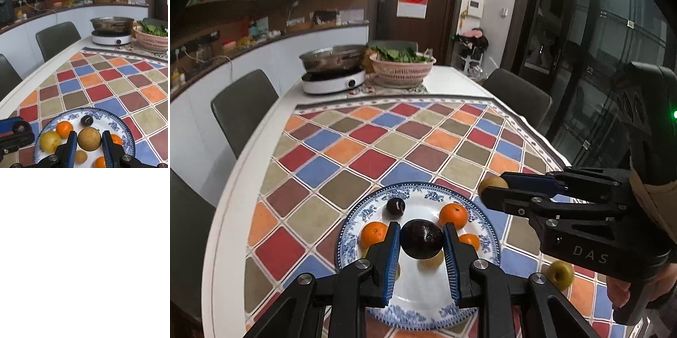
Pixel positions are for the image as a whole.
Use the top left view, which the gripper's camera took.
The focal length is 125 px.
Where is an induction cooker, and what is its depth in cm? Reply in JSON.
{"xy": [112, 37], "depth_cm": 59.5}
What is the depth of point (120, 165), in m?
0.074
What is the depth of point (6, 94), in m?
0.701
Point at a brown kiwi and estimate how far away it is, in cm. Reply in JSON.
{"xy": [81, 156], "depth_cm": 22.0}
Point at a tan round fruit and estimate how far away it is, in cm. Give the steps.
Location: (89, 140)
Edges: (89, 126), (89, 151)
Span in pixels = 151 - 126 = 25 px
True span ≈ 2.4 cm
Depth = focal length · true span / span in pixels = 125 · 2.4 / 25 = 12.0 cm
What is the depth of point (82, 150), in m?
0.242
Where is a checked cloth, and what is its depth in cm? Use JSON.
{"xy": [158, 93], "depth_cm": 35.0}
